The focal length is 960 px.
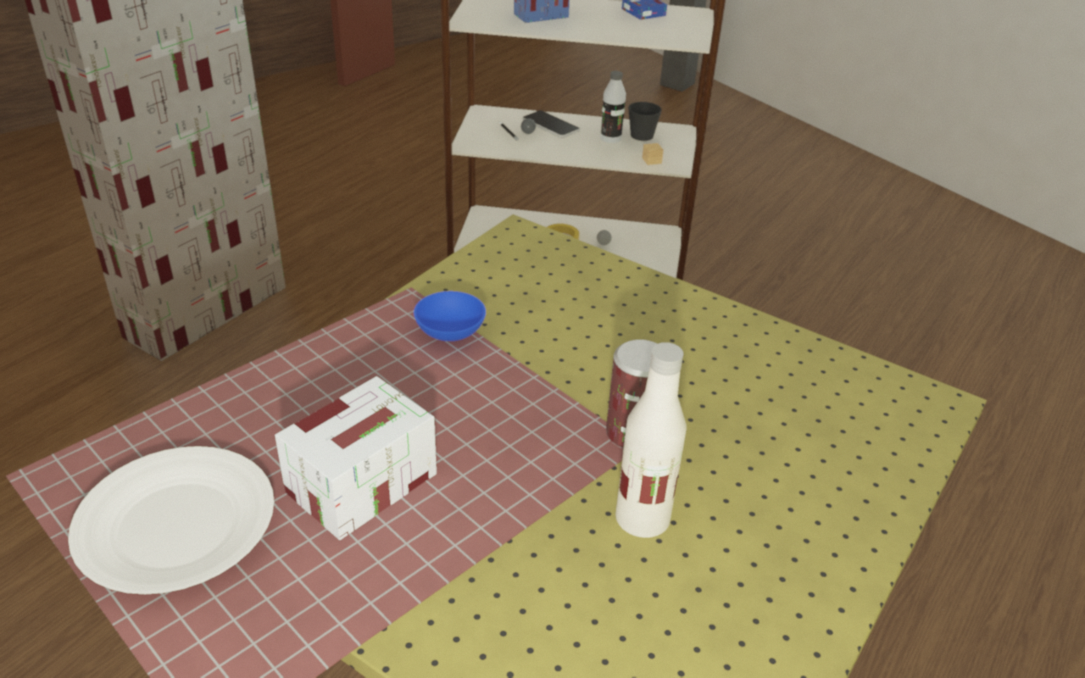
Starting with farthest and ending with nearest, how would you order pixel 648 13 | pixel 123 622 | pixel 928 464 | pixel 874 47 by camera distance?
pixel 874 47 → pixel 648 13 → pixel 928 464 → pixel 123 622

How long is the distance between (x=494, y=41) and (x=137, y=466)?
4023 mm

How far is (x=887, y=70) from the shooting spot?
3720 millimetres

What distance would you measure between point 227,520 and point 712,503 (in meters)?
0.530

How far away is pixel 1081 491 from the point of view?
241.3 centimetres

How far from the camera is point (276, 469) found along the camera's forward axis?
1089 mm

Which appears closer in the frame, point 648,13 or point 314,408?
point 314,408

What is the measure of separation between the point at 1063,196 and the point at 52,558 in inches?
129.79

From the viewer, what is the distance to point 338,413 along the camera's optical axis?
1.036 m

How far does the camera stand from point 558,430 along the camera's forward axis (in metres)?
1.158

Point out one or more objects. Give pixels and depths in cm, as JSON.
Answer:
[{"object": "box", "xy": [357, 456], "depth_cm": 98.5}, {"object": "bottle", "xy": [653, 448], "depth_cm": 95.3}]

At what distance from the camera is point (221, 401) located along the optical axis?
117.7cm

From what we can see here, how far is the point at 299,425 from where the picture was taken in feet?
3.343

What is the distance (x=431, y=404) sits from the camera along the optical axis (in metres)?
1.187

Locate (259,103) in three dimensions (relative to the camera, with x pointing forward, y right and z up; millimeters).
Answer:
(4060, -1200, 999)

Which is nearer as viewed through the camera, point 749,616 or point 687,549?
point 749,616

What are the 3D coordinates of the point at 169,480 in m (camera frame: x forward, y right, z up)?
(1.060, -0.414, -0.156)

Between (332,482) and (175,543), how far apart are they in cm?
18.7
